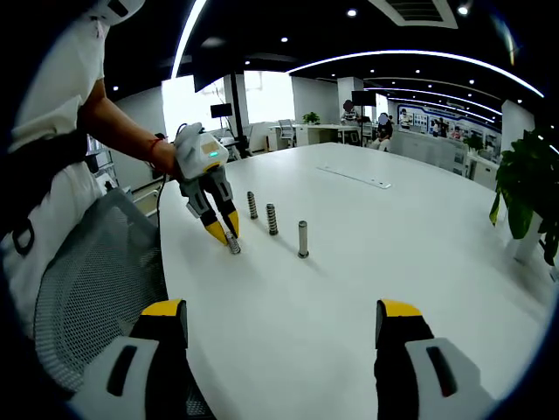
### Guess how far the surface at (x=248, y=367) is from the lens. Give it in m. Number only.
0.14

### What's the z-distance of the surface at (x=381, y=286) from the camera? Give it in m. Number only.
0.21

### please estimate depth for the surface at (x=321, y=95)
Give it in m. Number only.
5.27

### How far away from the viewer does the surface at (x=355, y=114) sit? Give it in m. Number only.
3.67

### The surface at (x=370, y=264) and the surface at (x=296, y=72): which is further from the camera?
surface at (x=296, y=72)

### camera to the surface at (x=256, y=115) distance pls
Give it in m. Number only.
4.57

